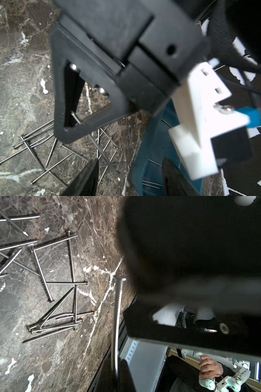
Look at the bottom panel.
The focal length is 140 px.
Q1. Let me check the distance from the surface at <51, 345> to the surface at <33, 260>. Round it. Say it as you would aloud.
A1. Five inches

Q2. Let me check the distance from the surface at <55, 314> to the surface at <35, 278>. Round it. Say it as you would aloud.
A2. Two inches

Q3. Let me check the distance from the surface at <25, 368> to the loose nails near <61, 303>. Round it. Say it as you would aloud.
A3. Four inches

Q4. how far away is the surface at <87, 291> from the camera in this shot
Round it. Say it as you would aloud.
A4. Ten inches

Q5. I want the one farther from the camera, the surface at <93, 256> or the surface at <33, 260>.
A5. The surface at <93, 256>

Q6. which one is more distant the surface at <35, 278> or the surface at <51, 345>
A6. The surface at <51, 345>

